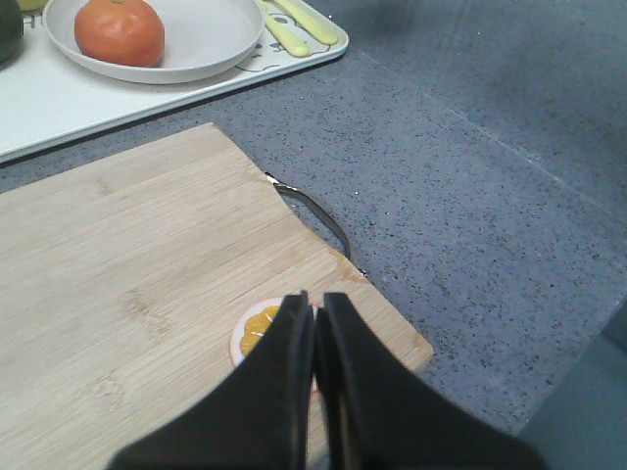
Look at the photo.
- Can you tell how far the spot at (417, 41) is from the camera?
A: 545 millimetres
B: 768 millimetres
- A: 545 millimetres
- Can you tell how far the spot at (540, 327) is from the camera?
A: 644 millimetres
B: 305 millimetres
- B: 305 millimetres
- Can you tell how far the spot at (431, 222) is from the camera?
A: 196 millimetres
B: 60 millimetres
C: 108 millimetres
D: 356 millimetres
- D: 356 millimetres
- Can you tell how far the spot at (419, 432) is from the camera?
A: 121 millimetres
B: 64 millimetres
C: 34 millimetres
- B: 64 millimetres
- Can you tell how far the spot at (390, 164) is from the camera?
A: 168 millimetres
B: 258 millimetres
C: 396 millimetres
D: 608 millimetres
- C: 396 millimetres
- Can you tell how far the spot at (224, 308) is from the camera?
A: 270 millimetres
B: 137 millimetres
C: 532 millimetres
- A: 270 millimetres
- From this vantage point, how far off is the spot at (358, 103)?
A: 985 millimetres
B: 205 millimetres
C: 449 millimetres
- C: 449 millimetres
